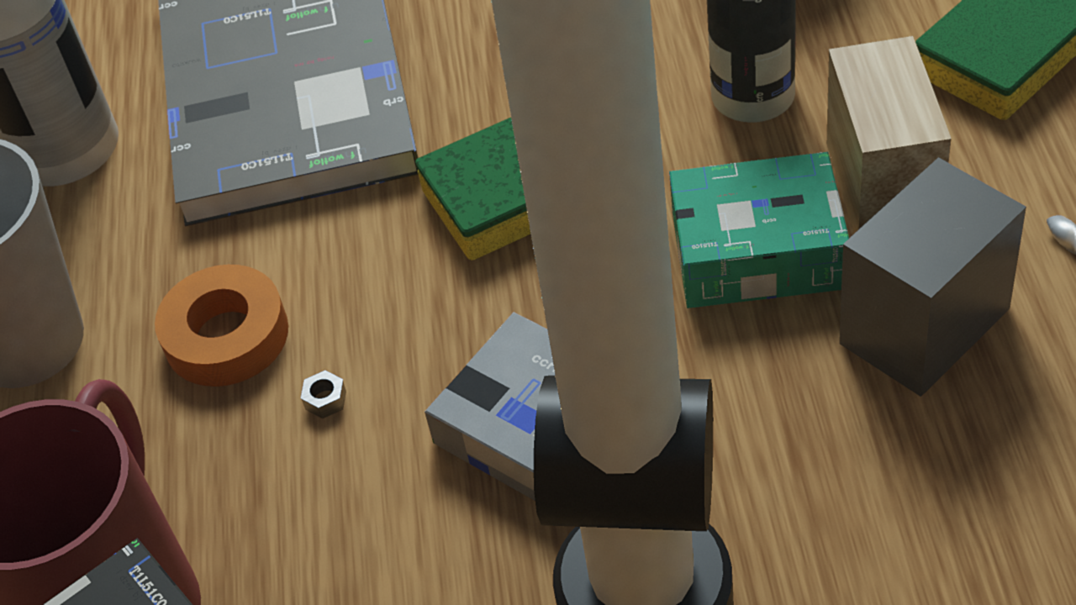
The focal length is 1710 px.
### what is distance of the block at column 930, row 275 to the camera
Approx. 30 in

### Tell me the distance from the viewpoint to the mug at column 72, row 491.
Approx. 30 in

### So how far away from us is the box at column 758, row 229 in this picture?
Approx. 33 in

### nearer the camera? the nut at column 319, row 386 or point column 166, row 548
Point column 166, row 548

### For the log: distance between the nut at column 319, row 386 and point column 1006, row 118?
Approx. 15 in

